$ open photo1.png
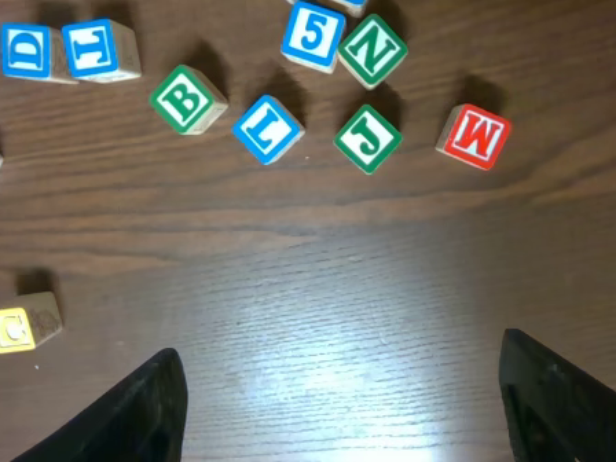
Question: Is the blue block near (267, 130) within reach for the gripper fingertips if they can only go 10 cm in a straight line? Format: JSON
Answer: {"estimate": false}

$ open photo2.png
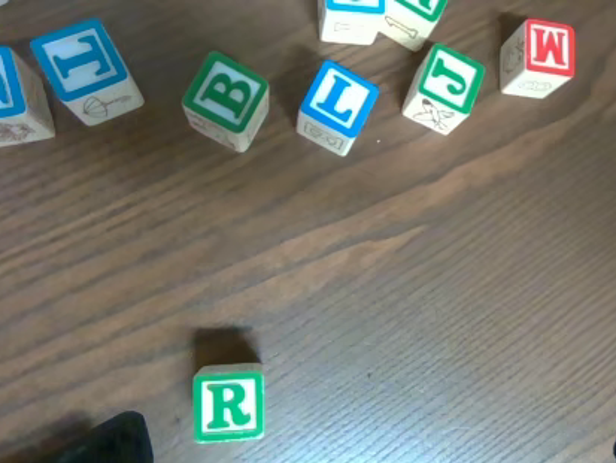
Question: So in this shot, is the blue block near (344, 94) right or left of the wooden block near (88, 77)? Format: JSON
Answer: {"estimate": "right"}

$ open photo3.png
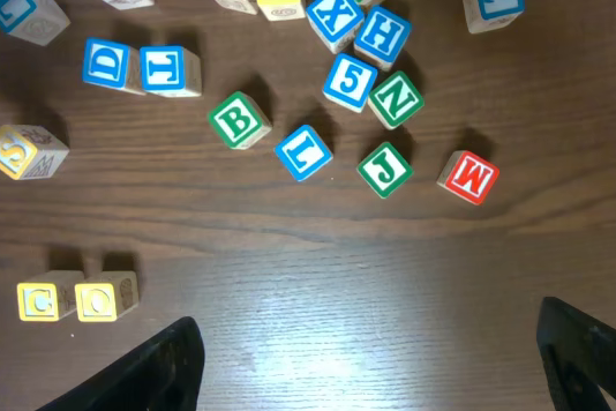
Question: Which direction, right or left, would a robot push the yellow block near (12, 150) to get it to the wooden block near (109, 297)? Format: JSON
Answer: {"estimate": "right"}

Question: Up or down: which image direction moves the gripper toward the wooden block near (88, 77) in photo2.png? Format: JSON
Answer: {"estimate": "up"}

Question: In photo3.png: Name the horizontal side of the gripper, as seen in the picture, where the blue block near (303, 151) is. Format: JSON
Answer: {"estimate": "left"}

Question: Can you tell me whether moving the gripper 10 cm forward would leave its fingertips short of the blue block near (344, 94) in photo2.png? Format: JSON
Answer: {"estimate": true}

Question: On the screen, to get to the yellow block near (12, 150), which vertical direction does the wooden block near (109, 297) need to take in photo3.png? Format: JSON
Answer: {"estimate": "up"}

